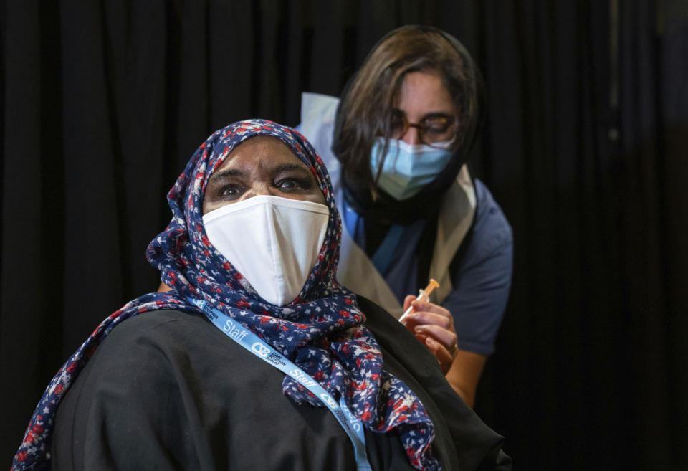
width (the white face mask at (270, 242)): 0.5 ft
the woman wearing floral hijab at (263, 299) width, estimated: 1.3 ft
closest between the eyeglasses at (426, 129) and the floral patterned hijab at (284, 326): The floral patterned hijab
